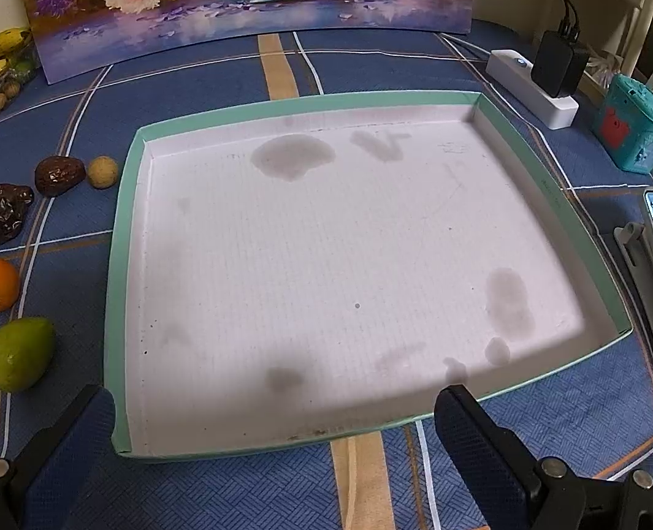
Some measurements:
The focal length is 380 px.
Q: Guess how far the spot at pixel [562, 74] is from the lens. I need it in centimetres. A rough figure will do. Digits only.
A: 29
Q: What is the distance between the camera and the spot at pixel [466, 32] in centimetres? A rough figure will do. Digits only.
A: 43
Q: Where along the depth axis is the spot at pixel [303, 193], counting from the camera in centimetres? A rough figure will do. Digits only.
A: 25
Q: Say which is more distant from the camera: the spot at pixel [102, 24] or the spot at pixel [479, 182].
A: spot at pixel [102, 24]
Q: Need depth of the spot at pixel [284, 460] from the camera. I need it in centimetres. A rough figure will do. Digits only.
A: 16
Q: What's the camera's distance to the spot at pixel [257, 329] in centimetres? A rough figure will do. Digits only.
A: 19
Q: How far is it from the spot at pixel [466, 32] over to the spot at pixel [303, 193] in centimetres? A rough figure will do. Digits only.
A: 40
